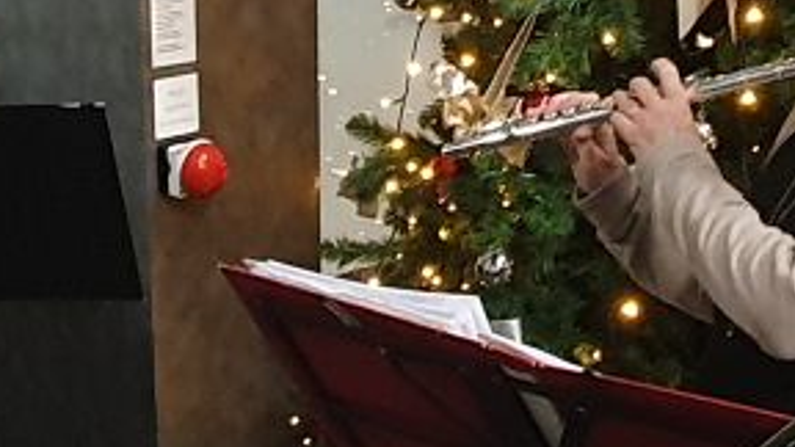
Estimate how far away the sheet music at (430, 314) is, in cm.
159.1
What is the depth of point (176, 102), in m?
2.598
